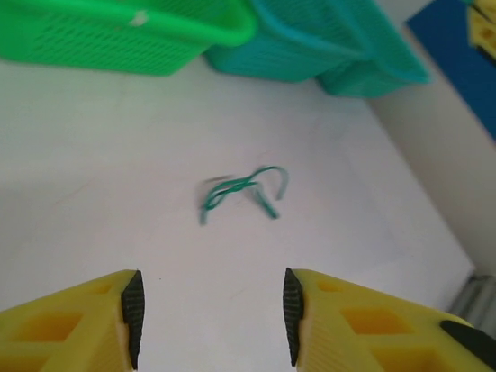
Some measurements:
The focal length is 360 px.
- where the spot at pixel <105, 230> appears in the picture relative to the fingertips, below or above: above
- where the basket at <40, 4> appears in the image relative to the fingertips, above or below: above
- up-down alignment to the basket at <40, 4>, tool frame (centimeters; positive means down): -6
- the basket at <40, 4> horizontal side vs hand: left
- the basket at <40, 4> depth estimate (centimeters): 20
